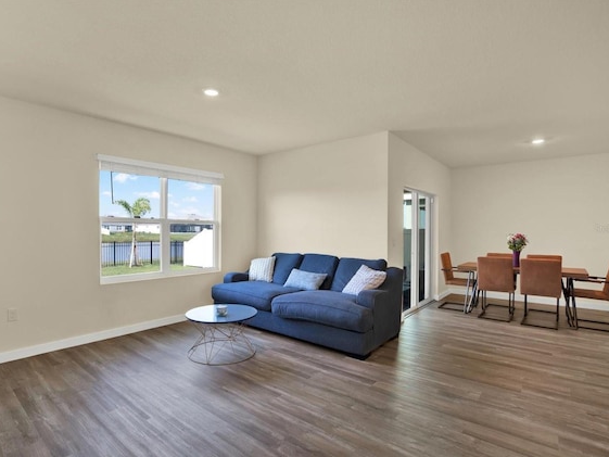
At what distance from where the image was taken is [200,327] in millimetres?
4319

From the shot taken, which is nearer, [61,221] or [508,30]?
[508,30]

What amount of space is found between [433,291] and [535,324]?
5.72 ft

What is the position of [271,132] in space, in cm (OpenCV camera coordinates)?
(-44, -126, 446)

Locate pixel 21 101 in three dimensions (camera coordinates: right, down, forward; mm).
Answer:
(-2827, -1267, 3247)

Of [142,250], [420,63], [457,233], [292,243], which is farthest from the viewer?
[457,233]

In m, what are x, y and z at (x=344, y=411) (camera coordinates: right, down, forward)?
(0.28, 1.28, 2.39)

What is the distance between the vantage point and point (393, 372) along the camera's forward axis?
307 centimetres

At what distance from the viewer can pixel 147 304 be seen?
4.26 m

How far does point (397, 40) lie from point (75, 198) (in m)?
3.54

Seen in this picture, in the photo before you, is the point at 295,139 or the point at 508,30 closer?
the point at 508,30

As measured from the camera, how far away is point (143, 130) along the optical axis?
4226 millimetres

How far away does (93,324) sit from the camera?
3.75 m

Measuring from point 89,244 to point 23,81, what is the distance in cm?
172

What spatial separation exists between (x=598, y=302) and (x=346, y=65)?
19.9 feet

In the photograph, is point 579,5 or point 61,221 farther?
point 61,221

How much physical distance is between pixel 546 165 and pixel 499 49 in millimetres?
4755

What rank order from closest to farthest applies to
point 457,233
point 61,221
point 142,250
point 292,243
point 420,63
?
point 420,63
point 61,221
point 142,250
point 292,243
point 457,233

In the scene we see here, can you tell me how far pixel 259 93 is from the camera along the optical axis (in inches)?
126

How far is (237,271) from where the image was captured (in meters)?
5.40

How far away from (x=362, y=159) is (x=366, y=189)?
422mm

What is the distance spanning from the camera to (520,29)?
7.27ft

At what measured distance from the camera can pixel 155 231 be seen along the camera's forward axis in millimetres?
4486
